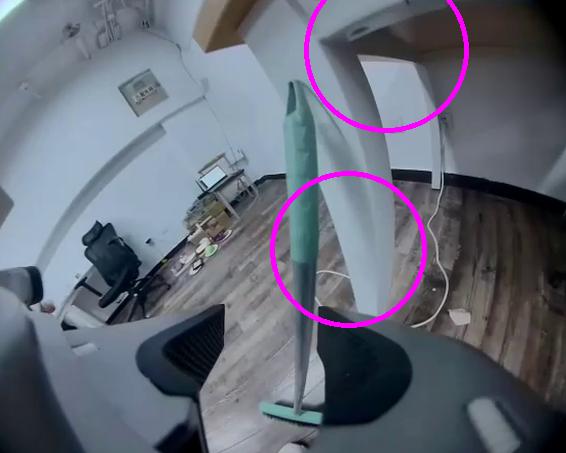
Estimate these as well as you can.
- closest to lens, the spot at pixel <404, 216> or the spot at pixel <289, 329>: The spot at pixel <289, 329>
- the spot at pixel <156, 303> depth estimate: 1.132 m
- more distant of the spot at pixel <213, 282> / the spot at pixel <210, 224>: The spot at pixel <210, 224>
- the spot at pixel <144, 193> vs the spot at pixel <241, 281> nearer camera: The spot at pixel <241, 281>
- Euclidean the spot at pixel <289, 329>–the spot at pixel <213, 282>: 0.694 m
